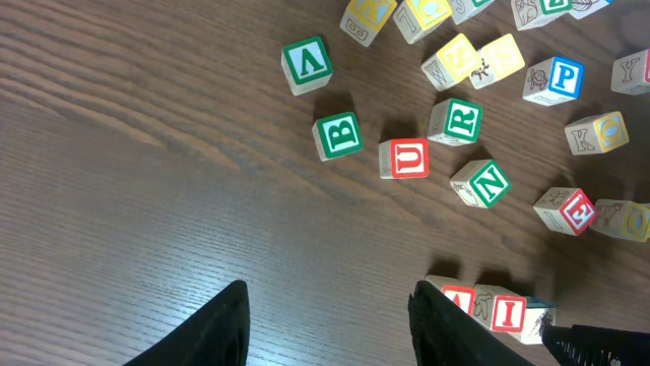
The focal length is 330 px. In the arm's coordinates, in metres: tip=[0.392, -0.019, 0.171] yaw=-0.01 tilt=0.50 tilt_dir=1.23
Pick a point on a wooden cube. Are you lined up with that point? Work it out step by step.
Wooden cube: at (596, 133)
Where the gripper would land: (287, 227)
Gap right in the image ≈ 0.260 m
Gap up in the image ≈ 0.083 m
Image right, in the arm's axes = (cos(yaw), sin(yaw)) = (cos(-0.01), sin(-0.01)) = (1.000, -0.010)
Image up, in the arm's axes = (-sin(yaw), cos(yaw)) = (0.010, 1.000)
Move = gap right * image right + gap up * image up = 0.260 * (1.000, -0.010) + 0.083 * (0.010, 1.000) = (0.261, 0.080) m
New position = tip + move = (0.392, -0.019) + (0.261, 0.080) = (0.653, 0.061) m
Distance to move = sqrt(0.261^2 + 0.080^2) = 0.273 m
Lined up (within 0.02 m)? 0.273 >= 0.02, so no
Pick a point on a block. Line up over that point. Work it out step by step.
Block: at (479, 182)
Where the gripper would land: (287, 227)
Gap right in the image ≈ 0.150 m
Gap up in the image ≈ 0.038 m
Image right, in the arm's axes = (cos(yaw), sin(yaw)) = (cos(-0.01), sin(-0.01)) = (1.000, -0.010)
Image up, in the arm's axes = (-sin(yaw), cos(yaw)) = (0.010, 1.000)
Move = gap right * image right + gap up * image up = 0.150 * (1.000, -0.010) + 0.038 * (0.010, 1.000) = (0.150, 0.036) m
New position = tip + move = (0.392, -0.019) + (0.150, 0.036) = (0.542, 0.017) m
Distance to move = sqrt(0.150^2 + 0.036^2) = 0.154 m
Already lined up (within 0.02 m)? 0.154 >= 0.02, so no
